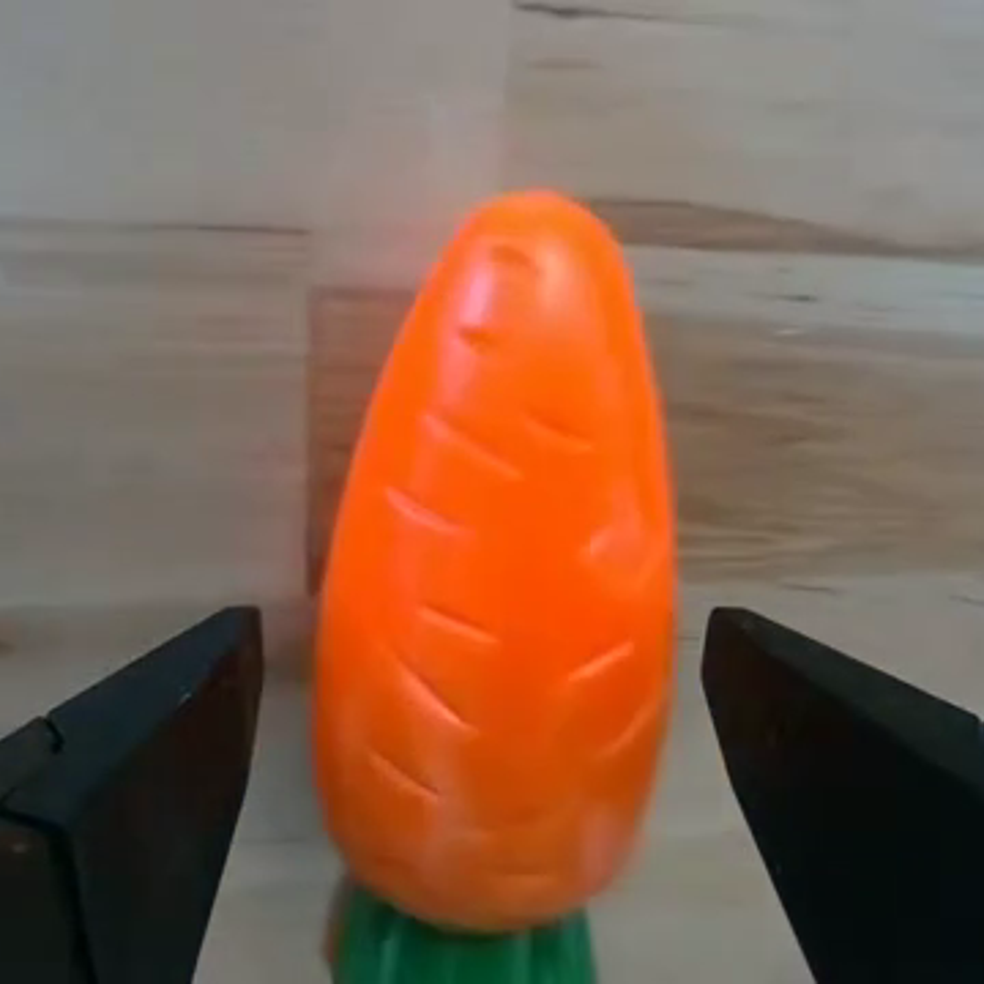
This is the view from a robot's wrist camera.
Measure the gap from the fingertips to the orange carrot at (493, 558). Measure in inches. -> 1.4 inches
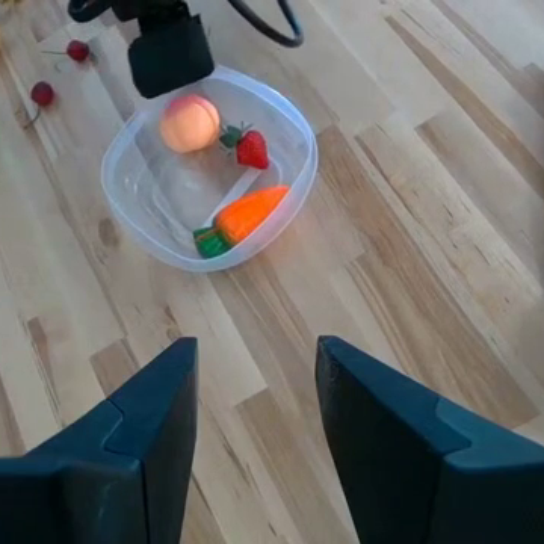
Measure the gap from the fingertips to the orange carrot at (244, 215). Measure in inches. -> 12.2 inches
